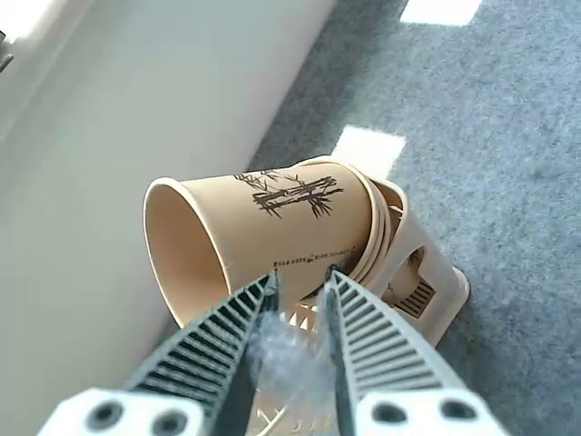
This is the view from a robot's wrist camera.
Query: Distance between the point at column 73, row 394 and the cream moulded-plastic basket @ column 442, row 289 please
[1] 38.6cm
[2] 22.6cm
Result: [1]
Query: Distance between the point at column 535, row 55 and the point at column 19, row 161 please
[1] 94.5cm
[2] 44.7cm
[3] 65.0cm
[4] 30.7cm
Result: [2]
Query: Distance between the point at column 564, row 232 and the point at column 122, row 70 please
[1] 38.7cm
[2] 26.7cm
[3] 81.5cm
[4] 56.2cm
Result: [1]
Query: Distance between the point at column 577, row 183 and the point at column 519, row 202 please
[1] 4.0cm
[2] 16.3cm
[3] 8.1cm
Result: [1]
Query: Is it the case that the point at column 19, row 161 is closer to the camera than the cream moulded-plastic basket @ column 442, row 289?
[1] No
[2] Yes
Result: [1]
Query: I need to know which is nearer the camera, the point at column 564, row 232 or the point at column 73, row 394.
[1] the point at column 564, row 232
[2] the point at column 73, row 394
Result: [1]
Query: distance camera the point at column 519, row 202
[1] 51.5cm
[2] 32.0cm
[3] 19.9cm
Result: [2]
